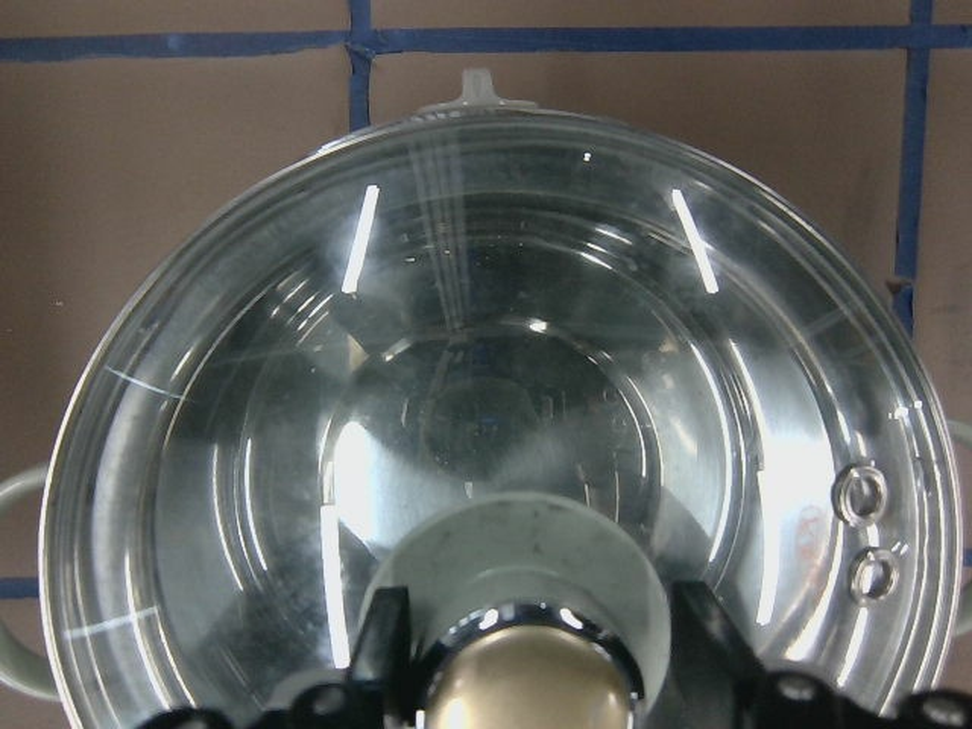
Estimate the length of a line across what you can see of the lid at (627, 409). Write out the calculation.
Physical size ≈ 22.3 cm
Edges: (66, 424), (936, 402)
Size in pixels = √((936 - 66)² + (424 - 402)²) = 870 px
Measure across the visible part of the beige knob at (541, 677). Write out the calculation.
Physical size ≈ 3.3 cm
Edges: (439, 677), (623, 677)
Size in pixels = 623 - 439 = 184 px
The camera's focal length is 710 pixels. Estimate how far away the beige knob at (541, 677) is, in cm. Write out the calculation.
Depth = focal length · physical size / size in pixels = 710 · 3.3 / 184 = 12.7 cm
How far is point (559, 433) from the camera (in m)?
0.219
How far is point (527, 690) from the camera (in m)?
0.124
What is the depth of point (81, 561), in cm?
18.2
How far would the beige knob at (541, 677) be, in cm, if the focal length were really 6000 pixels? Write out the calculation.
Depth = focal length · physical size / size in pixels = 6000 · 3.3 / 184 = 107.6 cm
